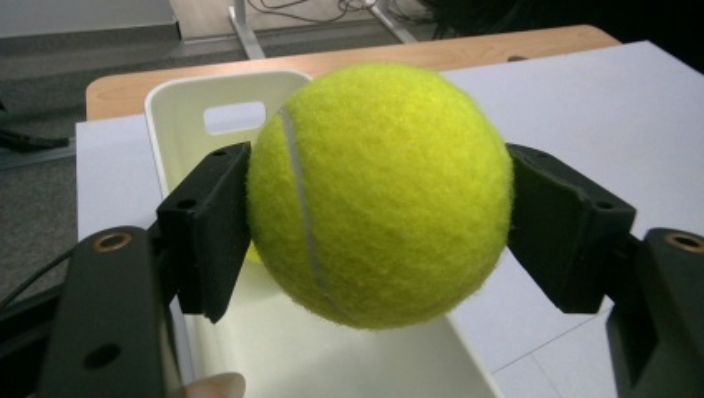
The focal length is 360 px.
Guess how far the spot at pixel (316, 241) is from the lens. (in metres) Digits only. 0.065
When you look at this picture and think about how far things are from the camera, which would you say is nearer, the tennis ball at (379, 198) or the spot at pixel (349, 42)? tennis ball at (379, 198)
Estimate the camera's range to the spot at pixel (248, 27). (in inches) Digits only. 66.1
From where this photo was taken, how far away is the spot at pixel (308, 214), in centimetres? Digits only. 6.4
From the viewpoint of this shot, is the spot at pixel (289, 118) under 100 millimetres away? Yes.
